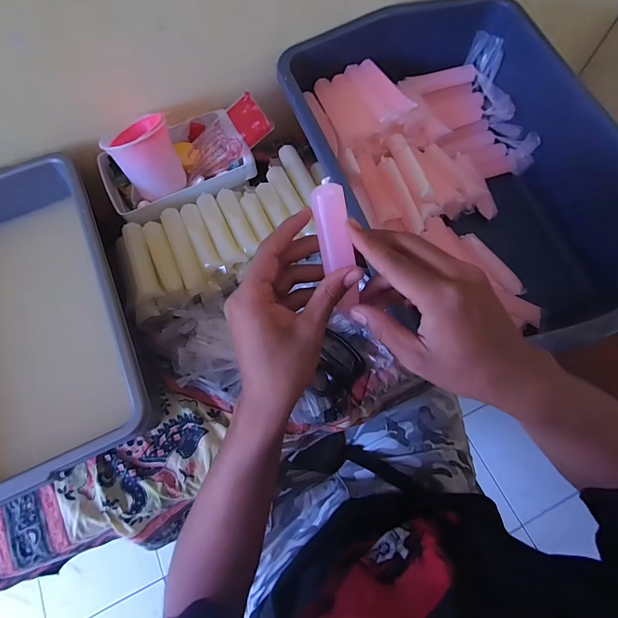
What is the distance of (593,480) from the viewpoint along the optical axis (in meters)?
0.349

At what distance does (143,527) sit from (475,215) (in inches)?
24.30

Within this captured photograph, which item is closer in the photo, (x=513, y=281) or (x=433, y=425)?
(x=513, y=281)

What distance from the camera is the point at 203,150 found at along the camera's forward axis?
0.517 meters

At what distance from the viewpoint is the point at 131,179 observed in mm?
495

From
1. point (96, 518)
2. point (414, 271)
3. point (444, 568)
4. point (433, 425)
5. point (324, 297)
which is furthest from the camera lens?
point (433, 425)

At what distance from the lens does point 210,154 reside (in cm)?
51.5

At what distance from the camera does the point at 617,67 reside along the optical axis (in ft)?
2.668

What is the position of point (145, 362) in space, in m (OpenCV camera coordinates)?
(-0.212, 0.070, 0.489)

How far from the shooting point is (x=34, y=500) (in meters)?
0.450

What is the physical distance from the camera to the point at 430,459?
21.59 inches

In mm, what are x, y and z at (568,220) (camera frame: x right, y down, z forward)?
(359, -123, 522)

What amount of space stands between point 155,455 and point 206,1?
0.608 metres

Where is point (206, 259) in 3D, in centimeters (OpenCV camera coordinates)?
(-13.0, -6.3, 47.7)

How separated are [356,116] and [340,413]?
414 millimetres

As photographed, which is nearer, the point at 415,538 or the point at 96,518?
the point at 415,538

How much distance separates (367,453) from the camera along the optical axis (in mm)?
578

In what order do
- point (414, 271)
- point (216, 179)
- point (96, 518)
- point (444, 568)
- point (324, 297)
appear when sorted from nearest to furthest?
point (414, 271) < point (324, 297) < point (444, 568) < point (96, 518) < point (216, 179)

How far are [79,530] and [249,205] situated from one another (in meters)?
0.440

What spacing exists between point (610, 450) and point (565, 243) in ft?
1.063

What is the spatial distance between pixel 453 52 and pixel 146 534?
32.52 inches

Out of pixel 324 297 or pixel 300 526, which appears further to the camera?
pixel 300 526

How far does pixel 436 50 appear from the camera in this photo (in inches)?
23.90
